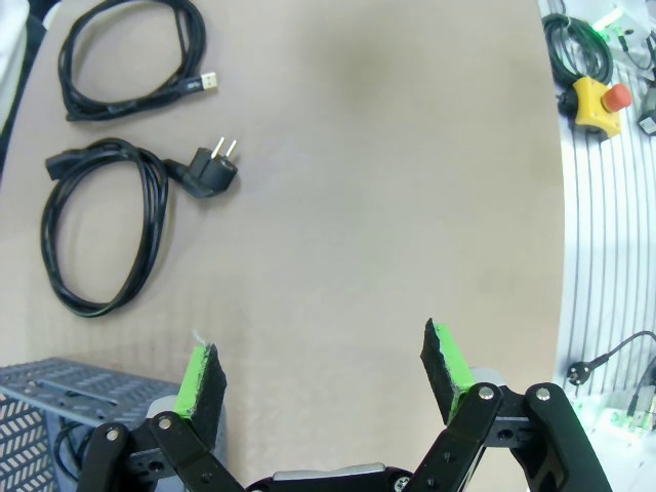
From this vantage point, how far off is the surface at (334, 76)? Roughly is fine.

32 centimetres

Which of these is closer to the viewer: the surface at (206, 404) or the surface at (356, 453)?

the surface at (206, 404)

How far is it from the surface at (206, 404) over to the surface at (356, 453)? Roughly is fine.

23 centimetres

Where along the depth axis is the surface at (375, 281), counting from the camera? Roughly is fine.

30 centimetres

